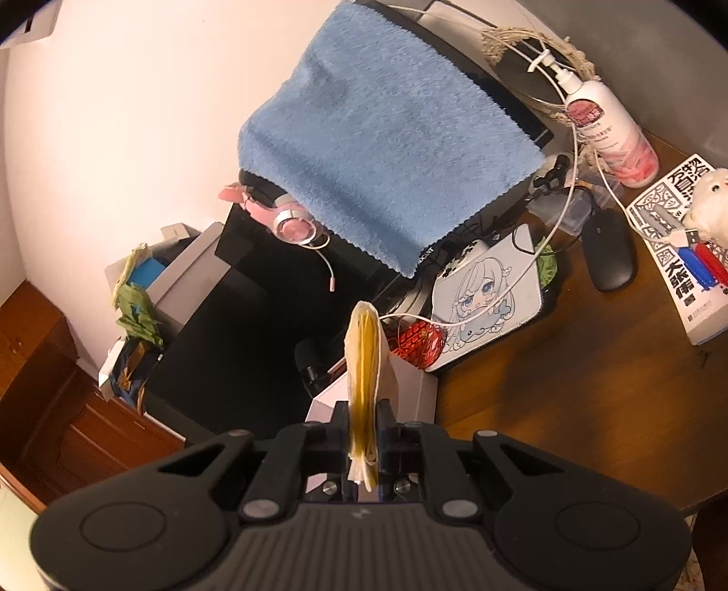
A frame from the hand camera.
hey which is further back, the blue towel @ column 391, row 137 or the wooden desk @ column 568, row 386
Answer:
the blue towel
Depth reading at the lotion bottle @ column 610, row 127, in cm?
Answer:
roughly 24.9cm
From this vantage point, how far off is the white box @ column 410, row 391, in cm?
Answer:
roughly 46.6cm
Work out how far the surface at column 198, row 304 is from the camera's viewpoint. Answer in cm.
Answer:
roughly 67.8cm
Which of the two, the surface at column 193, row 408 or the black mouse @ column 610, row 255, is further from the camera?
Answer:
the surface at column 193, row 408
